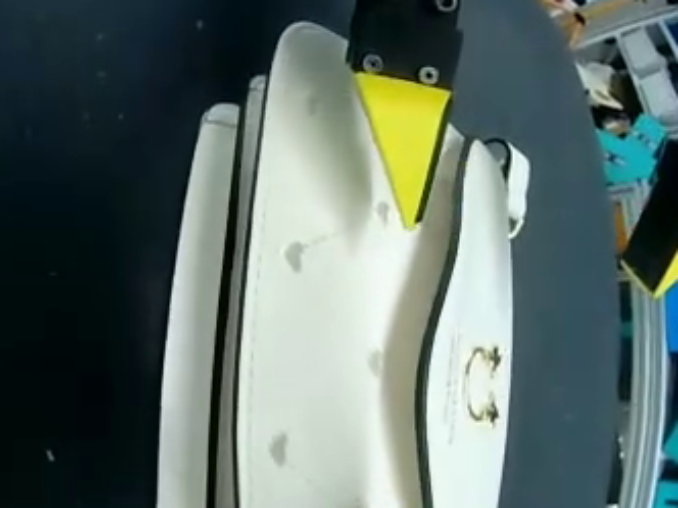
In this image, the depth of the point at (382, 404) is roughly 11.8 cm.
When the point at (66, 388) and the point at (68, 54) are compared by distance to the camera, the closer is the point at (66, 388).
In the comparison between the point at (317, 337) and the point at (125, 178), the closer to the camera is the point at (317, 337).
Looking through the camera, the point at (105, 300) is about 12.6 cm away.
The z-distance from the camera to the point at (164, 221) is 14.5 cm.
